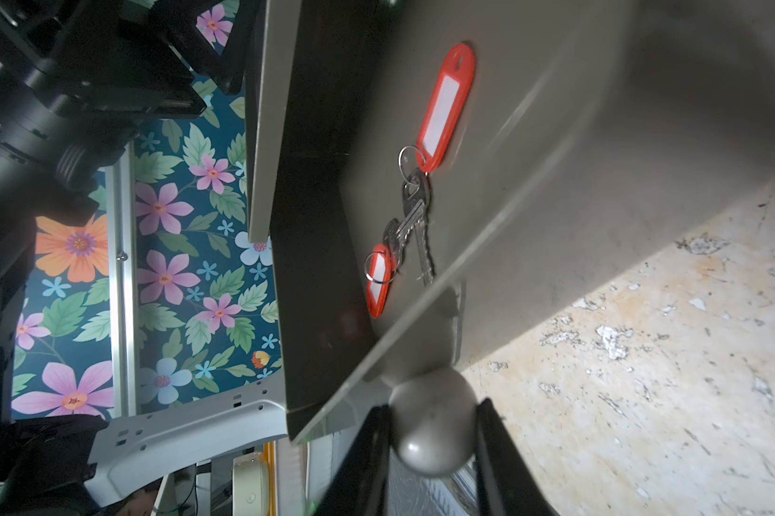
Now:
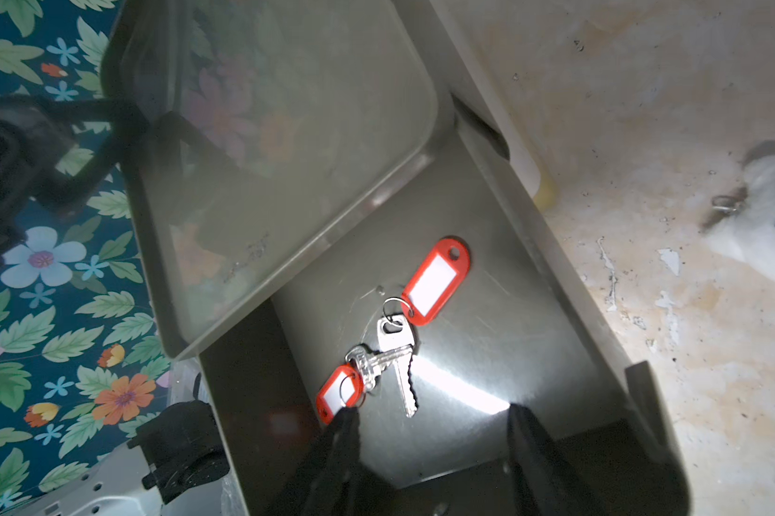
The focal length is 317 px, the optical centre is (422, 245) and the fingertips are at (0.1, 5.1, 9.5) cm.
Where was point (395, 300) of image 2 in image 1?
[409, 148]
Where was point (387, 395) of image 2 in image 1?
[410, 268]
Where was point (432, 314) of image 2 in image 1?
[440, 151]
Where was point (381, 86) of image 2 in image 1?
out of view
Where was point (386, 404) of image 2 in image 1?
[409, 278]
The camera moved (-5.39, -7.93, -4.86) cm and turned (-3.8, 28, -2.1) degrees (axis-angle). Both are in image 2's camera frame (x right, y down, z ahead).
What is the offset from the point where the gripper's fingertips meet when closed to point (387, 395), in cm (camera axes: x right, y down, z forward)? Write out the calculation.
In image 1: (410, 268)
Lens distortion: small
With the camera's turn undone = (410, 268) rotated by (3.8, -28, 2.1) degrees = (237, 245)
Shift in x = 237 − 387 = -150 px
Pixels from centre = 237 − 422 = -185 px
Depth = (focal length × move right − pixels from centre × move ahead) ÷ shift = (317 × (-5.39) − (-185) × (-4.86)) ÷ (-150) = (-1708.63 − 899.1) ÷ (-150) = -2607.73 ÷ (-150) = 17.4 cm
Right of the camera ≈ -1.9 cm
Down from the camera ≈ 7.7 cm
From the fingertips = (right, down, depth) − fingertips = (-1.9, 7.7, 17.4) − (0.1, 5.1, 9.5) = (-2.0, 2.6, 7.9) cm
Would closing now pinch that exact spot? no
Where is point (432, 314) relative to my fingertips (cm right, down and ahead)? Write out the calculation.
In image 1: (440, 151)
Lens distortion: small
With the camera's turn undone = (440, 151) rotated by (3.8, -28, 2.1) degrees = (279, 114)
Shift in y = 114 − 314 = -200 px
Pixels from centre = 114 − 245 = -131 px
Depth = (focal length × move down − pixels from centre × move ahead) ÷ shift = (317 × (-7.93) − (-131) × (-4.86)) ÷ (-200) = (-2513.81 − 636.66) ÷ (-200) = -3150.47 ÷ (-200) = 15.8 cm
Right of the camera ≈ 0.5 cm
Down from the camera ≈ 3.2 cm
From the fingertips = (right, down, depth) − fingertips = (0.5, 3.2, 15.8) − (0.1, 5.1, 9.5) = (0.4, -1.9, 6.3) cm
Would closing now pinch that exact spot? no
